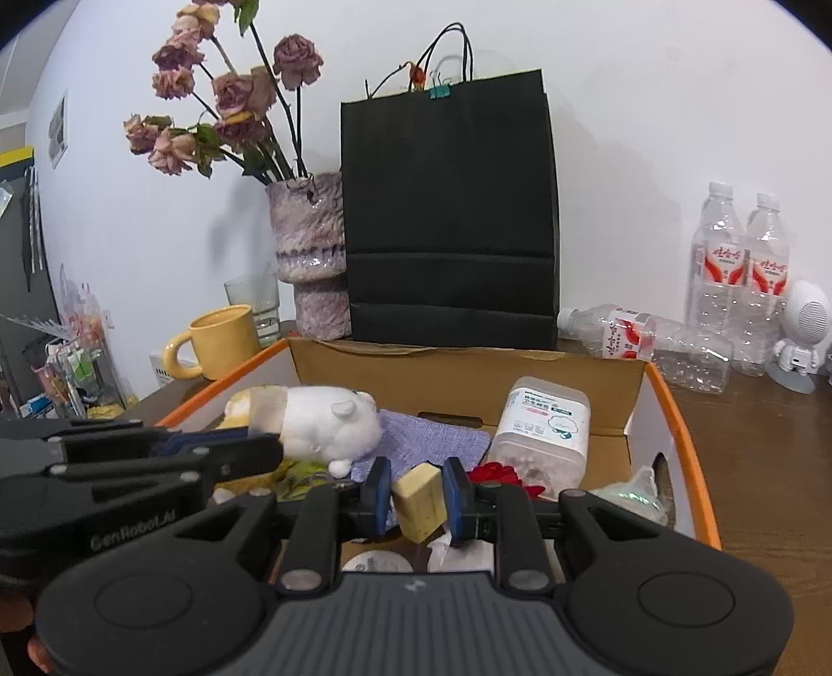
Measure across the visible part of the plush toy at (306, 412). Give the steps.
Real size ≈ 5.2 cm
Opposite edges: (288, 457), (318, 386)
Size in the image = sqrt((318 - 288)^2 + (457 - 386)^2) = 77 px
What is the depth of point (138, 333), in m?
1.099
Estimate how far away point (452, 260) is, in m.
0.414
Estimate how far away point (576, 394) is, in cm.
27.6
